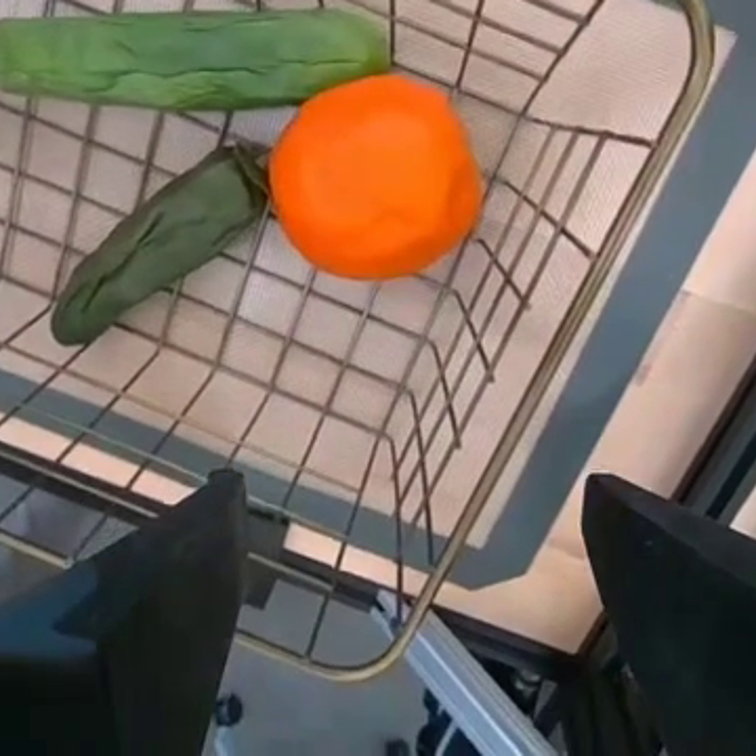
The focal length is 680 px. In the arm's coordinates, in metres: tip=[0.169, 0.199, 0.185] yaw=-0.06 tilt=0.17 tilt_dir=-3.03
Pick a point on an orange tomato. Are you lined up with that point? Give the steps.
Orange tomato: at (376, 173)
Going straight down, the gripper lands at: (465, 254)
Offset right in the picture ≈ -0.028 m
Offset up in the picture ≈ 0.038 m
Picture right, in the arm's axes = (cos(yaw), sin(yaw)) = (cos(-0.06), sin(-0.06)) = (0.998, -0.060)
Picture up, in the arm's axes = (-sin(yaw), cos(yaw)) = (0.060, 0.998)
Move = offset right × picture right + offset up × picture up = -0.028 × (0.998, -0.060) + 0.038 × (0.060, 0.998) = (-0.026, 0.040) m
New position = tip + move = (0.169, 0.199) + (-0.026, 0.040) = (0.143, 0.239) m
Length of the move = √((-0.026)² + 0.040²) = 0.048 m
Lined up (within 0.02 m)? 0.048 ≥ 0.02, so no
